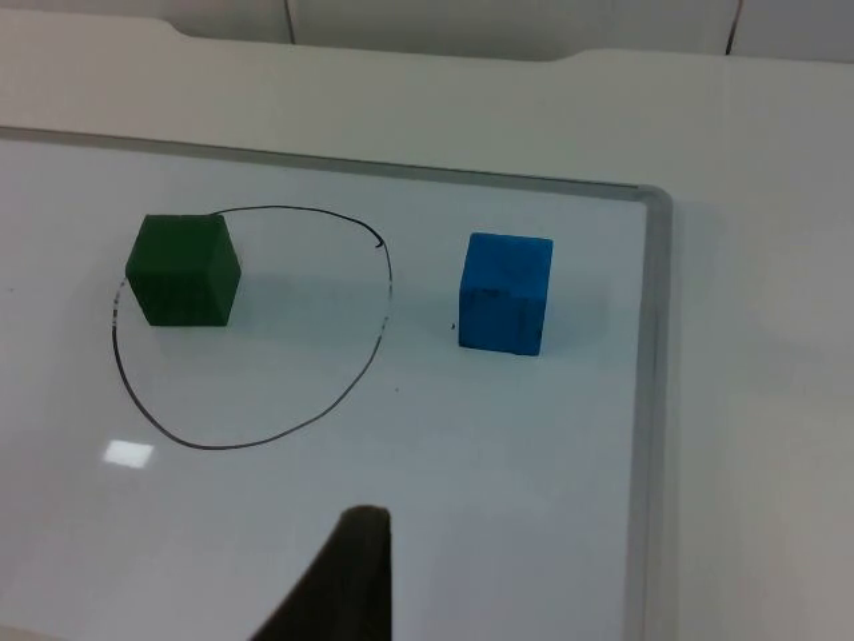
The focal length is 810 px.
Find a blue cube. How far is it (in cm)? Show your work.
Position in the image: (505, 293)
Opposite edges: (496, 352), (510, 235)
Size in pixels = √((510 − 496)² + (352 − 235)²) = 118 px
True size ≈ 6.8 cm
Distance from the camera = focal length × true size / size in pixels = 810 × 6.8 / 118 = 46.7 cm
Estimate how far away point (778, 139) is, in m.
0.609
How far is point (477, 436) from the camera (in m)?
0.442
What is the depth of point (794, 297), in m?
0.503
